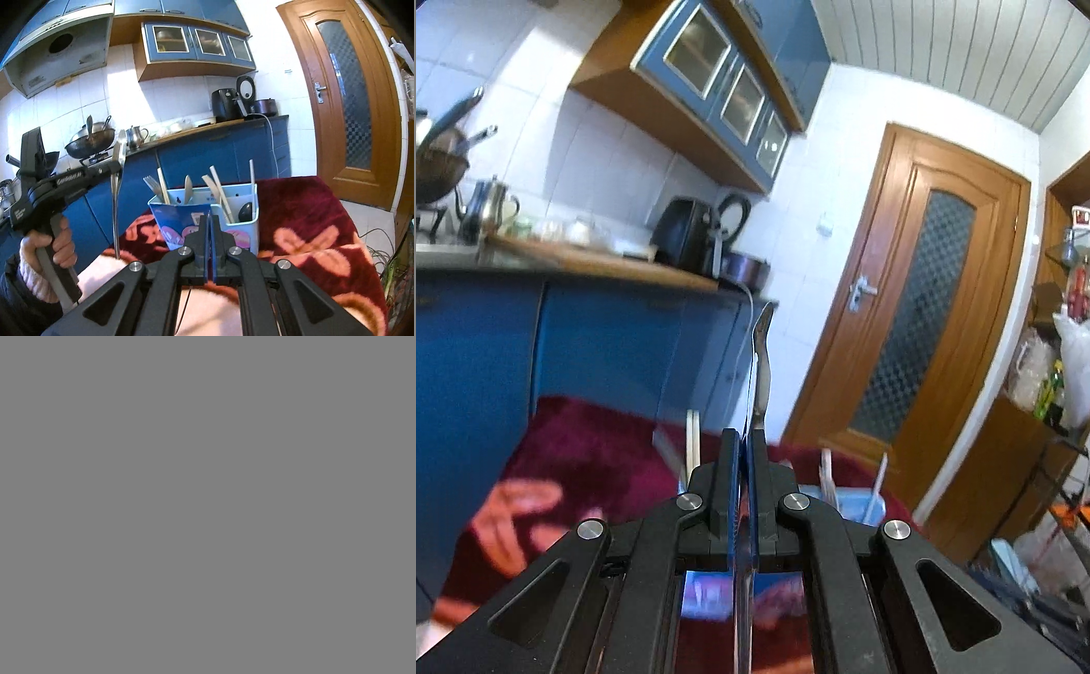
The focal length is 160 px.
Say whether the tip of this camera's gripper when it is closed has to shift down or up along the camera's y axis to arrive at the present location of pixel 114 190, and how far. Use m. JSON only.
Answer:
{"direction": "up", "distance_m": 0.020}

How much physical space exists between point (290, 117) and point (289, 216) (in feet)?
4.276

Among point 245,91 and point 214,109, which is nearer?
point 214,109

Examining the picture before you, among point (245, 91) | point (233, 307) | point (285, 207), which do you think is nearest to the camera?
point (233, 307)

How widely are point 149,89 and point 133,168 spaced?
0.799 meters

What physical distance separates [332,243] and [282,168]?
4.107 ft

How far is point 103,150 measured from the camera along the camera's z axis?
762 mm

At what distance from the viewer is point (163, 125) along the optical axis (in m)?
1.176

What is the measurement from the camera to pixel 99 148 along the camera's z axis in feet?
2.208

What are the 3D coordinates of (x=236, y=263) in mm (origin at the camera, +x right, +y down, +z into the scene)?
(15, 43, 72)

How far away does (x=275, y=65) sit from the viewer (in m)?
1.114

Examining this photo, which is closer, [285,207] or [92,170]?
[92,170]

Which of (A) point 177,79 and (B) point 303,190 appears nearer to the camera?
(B) point 303,190

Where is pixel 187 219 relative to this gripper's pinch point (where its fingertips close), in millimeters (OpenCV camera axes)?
(-31, 26, 109)

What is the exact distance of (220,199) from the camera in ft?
0.877

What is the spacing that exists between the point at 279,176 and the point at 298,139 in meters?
0.403

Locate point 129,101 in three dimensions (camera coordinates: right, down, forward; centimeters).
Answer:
(-58.6, -58.7, 99.0)

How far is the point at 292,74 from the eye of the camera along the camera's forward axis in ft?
3.404

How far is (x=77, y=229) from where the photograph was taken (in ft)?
1.670

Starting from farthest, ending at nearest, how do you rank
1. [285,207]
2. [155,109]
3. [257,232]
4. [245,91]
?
1. [245,91]
2. [155,109]
3. [285,207]
4. [257,232]

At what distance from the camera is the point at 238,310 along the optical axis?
0.152 metres

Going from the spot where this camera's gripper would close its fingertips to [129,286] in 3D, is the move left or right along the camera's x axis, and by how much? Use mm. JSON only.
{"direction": "left", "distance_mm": 35}

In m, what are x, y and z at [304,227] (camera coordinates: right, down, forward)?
(0.194, 0.097, 0.265)

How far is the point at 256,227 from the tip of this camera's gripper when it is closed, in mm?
130

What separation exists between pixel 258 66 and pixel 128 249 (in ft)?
5.784

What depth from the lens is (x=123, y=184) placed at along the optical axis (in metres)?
0.622

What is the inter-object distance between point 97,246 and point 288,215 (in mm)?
781
